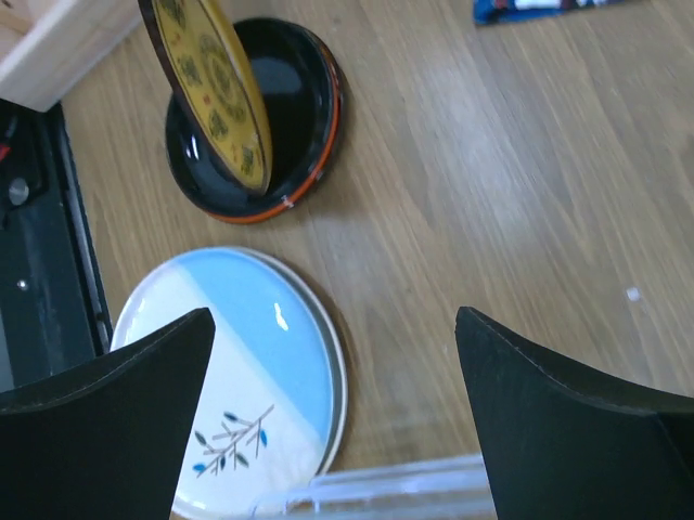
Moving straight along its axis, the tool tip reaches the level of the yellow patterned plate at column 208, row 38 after 158 mm.
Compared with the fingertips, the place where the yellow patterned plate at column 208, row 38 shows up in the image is higher.
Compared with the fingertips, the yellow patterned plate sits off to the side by 69 mm to the left.
